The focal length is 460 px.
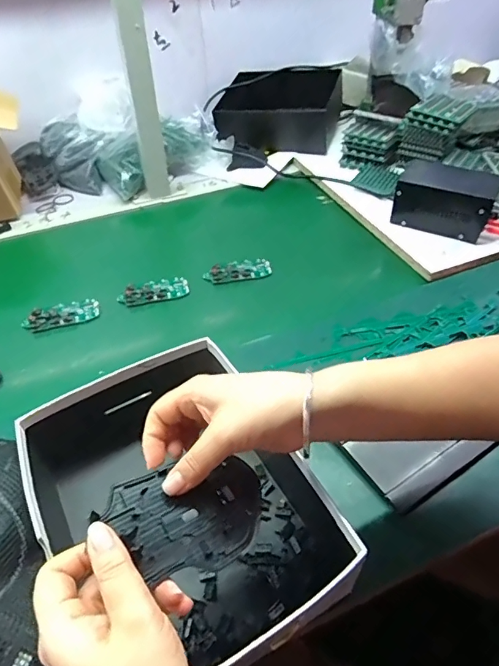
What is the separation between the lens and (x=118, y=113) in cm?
89.7

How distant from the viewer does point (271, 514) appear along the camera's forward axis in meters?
0.42

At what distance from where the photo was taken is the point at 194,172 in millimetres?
902

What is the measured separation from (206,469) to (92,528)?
7.5cm

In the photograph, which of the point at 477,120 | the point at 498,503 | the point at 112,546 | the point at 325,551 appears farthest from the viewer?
the point at 477,120

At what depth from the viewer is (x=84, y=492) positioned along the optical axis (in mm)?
440

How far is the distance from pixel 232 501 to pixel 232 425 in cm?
6.5

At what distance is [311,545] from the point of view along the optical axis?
394mm

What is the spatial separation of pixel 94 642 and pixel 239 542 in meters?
0.10

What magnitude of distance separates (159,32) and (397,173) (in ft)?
1.80

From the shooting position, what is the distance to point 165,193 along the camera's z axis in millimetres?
844

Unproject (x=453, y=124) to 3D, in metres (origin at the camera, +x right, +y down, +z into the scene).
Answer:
(0.342, -0.350, 0.776)

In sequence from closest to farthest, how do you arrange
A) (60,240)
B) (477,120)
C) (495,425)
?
1. (495,425)
2. (60,240)
3. (477,120)

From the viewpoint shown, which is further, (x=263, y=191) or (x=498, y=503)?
(x=263, y=191)

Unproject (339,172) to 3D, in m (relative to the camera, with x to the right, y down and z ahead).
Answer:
(0.179, -0.319, 0.921)

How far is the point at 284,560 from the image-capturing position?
1.279ft

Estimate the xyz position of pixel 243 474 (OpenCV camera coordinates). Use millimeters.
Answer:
(-4, 103, 334)

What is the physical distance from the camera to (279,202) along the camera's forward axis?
869mm

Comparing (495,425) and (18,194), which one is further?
(18,194)

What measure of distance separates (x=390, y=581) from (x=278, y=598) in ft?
0.32

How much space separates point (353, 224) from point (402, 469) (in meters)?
0.47

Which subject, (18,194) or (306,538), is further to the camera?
(18,194)

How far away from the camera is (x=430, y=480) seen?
436 mm
